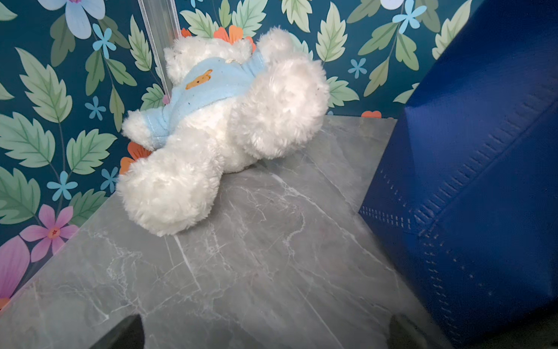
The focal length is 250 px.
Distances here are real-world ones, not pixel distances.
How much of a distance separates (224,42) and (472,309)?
1.248 feet

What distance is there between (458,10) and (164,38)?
430 mm

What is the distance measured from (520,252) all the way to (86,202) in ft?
1.347

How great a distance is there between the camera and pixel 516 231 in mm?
126

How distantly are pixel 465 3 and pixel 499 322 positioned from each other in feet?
1.231

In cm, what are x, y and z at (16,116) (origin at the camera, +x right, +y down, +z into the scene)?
(-26.1, -5.4, 24.4)

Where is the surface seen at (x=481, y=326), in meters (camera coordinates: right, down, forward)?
(0.119, 0.084, 0.150)

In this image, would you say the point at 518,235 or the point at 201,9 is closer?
the point at 518,235

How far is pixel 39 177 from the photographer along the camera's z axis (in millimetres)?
265

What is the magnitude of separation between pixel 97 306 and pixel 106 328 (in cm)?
2.3

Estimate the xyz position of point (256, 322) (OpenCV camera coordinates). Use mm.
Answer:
(-17, 104, 185)

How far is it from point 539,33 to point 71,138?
0.401m

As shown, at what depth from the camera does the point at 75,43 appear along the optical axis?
0.293m

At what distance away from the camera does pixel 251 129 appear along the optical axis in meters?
0.224

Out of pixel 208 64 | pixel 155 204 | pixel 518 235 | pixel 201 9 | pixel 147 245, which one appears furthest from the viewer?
pixel 201 9

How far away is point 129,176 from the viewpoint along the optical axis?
0.686ft

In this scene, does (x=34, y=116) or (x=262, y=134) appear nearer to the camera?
(x=262, y=134)

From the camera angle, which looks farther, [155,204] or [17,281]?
[17,281]

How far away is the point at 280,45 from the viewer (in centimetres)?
30.2

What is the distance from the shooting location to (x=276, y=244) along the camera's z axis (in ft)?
0.782

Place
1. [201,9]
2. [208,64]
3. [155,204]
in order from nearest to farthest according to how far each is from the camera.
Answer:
[155,204] < [208,64] < [201,9]

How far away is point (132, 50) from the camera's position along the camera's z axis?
36.8 cm

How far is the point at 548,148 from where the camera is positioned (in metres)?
0.113
